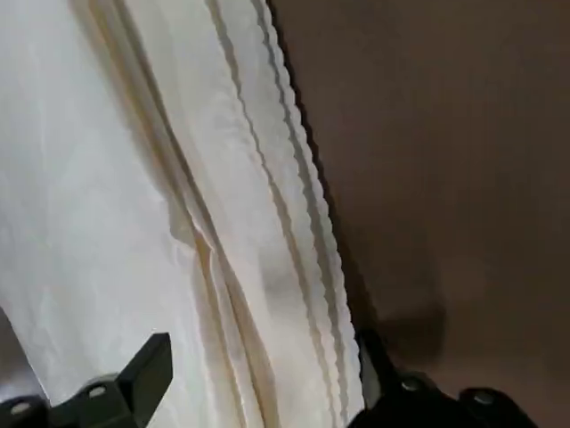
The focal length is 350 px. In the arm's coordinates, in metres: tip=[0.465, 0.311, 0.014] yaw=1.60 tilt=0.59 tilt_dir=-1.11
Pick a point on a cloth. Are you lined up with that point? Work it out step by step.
Cloth: pixel (163, 205)
Where the gripper would land: (278, 325)
Error right in the image ~ -0.065 m
Error up in the image ~ 0.050 m
Image right, in the arm's axes = (cos(yaw), sin(yaw)) = (cos(1.60), sin(1.60)) = (-0.029, 1.000)
Image up, in the arm's axes = (-sin(yaw), cos(yaw)) = (-1.000, -0.029)
Move = error right * image right + error up * image up = -0.065 * (-0.029, 1.000) + 0.050 * (-1.000, -0.029) = (-0.048, -0.066) m
Target = tip + move = (0.465, 0.311) + (-0.048, -0.066) = (0.417, 0.245) m
Length of the move = sqrt((-0.048)**2 + (-0.066)**2) = 0.082 m
Lined up (within 0.02 m)? 0.082 >= 0.02, so no
